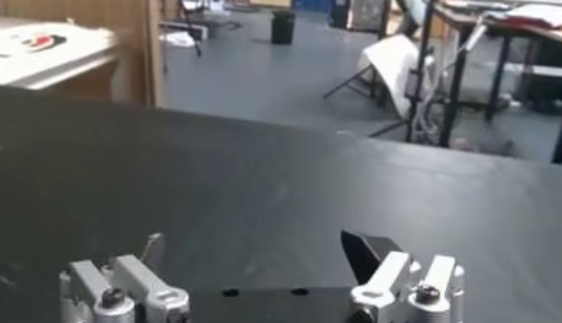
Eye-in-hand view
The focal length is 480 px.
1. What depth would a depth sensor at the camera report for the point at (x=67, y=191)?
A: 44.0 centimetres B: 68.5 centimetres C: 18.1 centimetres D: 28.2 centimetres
A
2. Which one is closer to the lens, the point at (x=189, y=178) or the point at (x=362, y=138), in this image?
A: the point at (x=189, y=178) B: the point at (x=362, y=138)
A
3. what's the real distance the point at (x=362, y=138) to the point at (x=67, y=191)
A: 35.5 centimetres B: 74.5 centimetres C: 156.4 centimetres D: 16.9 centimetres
A
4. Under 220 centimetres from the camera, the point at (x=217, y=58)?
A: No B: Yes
A
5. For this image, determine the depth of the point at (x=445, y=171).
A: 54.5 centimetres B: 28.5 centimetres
A
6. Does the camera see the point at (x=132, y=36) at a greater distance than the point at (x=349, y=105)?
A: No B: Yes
A
